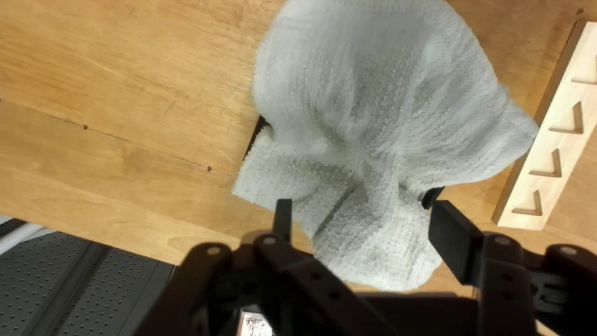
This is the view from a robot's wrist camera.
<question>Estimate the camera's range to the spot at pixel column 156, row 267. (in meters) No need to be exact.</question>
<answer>1.15 meters</answer>
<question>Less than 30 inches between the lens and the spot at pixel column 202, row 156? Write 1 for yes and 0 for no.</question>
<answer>1</answer>
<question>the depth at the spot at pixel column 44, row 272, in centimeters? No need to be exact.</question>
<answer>93 centimeters</answer>
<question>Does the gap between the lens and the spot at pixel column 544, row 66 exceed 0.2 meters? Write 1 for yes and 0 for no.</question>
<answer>1</answer>
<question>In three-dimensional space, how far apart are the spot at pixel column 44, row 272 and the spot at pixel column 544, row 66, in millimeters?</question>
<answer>1164 millimeters</answer>
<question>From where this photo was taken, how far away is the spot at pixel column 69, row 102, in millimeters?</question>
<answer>347 millimeters</answer>
